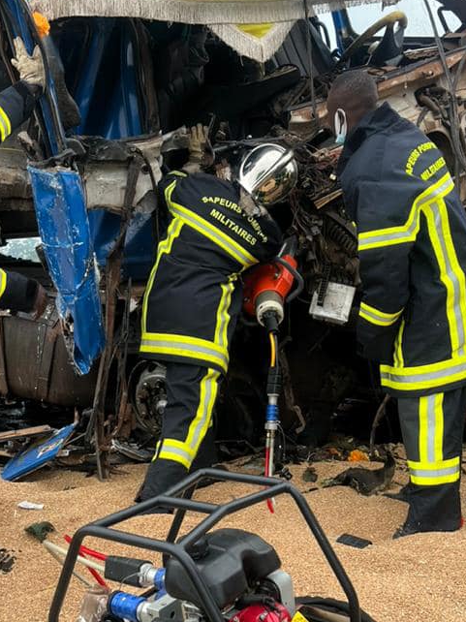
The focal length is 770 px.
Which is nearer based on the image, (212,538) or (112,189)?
(212,538)

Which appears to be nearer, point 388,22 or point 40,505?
point 40,505

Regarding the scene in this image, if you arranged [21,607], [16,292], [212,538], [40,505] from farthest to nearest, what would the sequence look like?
[40,505]
[16,292]
[21,607]
[212,538]

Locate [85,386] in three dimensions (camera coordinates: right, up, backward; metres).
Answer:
(-0.88, -0.45, -4.54)

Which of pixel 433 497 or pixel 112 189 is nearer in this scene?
pixel 433 497

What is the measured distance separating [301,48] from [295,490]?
3945 mm

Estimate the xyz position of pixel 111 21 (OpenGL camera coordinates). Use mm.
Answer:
(-650, 1537, -4283)

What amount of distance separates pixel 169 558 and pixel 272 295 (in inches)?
93.6

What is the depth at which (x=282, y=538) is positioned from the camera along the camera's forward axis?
3152mm

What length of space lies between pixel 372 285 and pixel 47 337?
212 centimetres

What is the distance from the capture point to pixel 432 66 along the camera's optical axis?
4.51m

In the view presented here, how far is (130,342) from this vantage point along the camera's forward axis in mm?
4356

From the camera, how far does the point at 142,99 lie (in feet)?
14.2

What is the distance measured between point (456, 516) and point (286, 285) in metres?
1.41

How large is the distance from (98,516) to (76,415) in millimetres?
1416

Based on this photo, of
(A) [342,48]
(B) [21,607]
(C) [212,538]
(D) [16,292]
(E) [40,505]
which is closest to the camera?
(C) [212,538]

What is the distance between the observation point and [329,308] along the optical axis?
4208mm

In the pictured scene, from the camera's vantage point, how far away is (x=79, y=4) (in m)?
3.63

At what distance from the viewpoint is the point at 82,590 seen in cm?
269

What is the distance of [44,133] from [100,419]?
154 centimetres

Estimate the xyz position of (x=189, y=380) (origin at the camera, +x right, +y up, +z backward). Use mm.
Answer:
(-208, -332, -3659)

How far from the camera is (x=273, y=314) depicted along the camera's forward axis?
384cm

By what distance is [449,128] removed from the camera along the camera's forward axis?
457 cm
